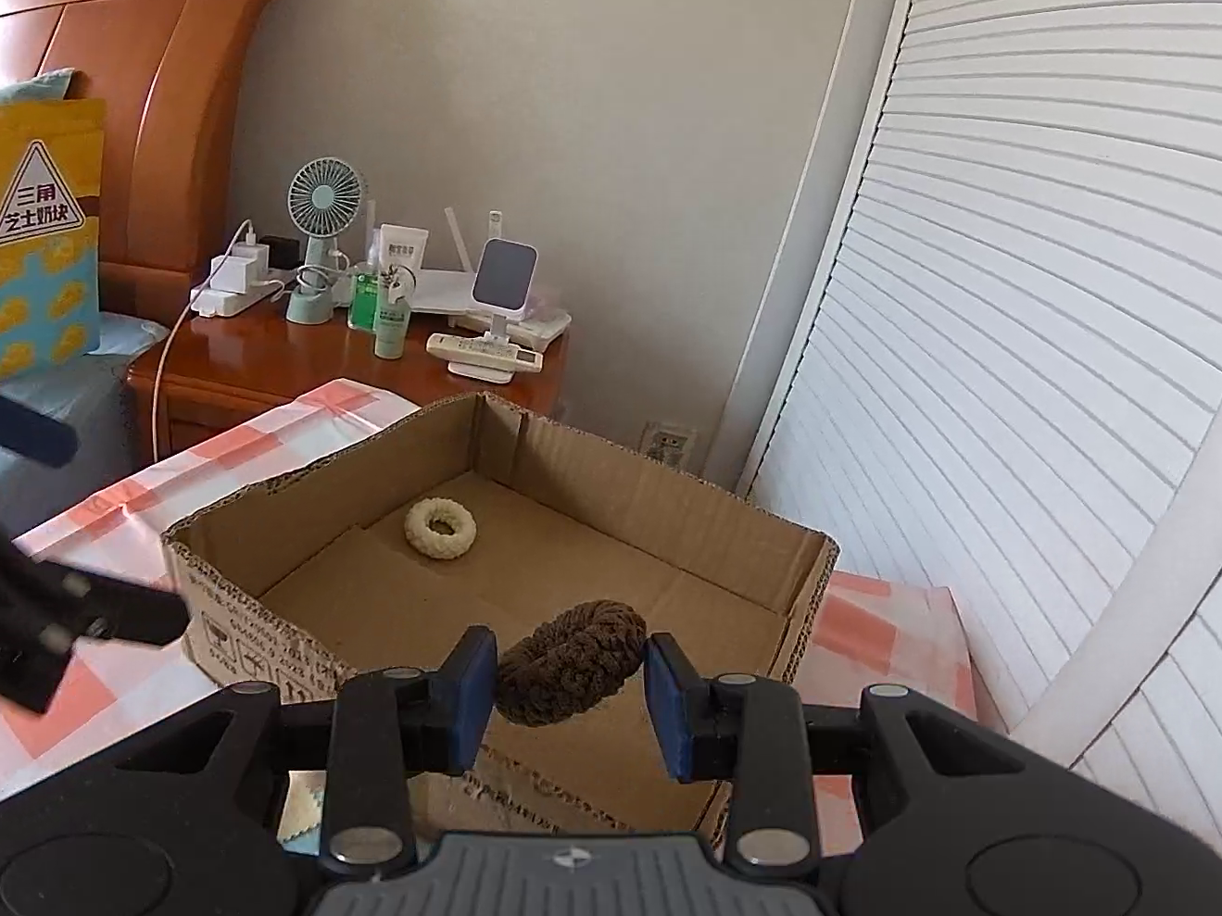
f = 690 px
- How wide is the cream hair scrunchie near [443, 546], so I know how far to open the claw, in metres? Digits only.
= 0.041
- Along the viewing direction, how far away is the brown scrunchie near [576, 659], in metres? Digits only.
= 0.133
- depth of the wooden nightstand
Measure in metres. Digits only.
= 0.704
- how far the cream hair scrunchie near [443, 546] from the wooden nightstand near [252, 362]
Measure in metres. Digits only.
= 0.459
